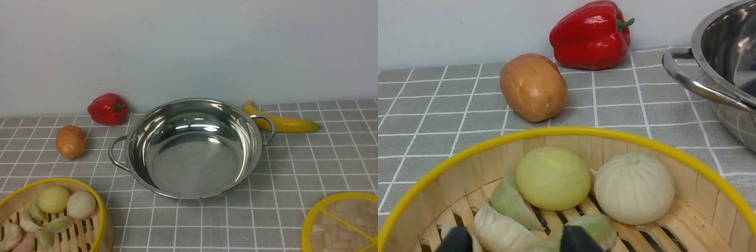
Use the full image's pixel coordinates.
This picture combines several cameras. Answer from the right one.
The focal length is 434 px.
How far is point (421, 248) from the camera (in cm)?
30.4
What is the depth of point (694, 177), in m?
0.296
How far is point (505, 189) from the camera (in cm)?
32.0
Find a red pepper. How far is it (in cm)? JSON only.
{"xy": [588, 33], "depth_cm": 47.7}
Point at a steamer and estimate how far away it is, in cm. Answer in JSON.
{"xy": [485, 163], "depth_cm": 34.7}
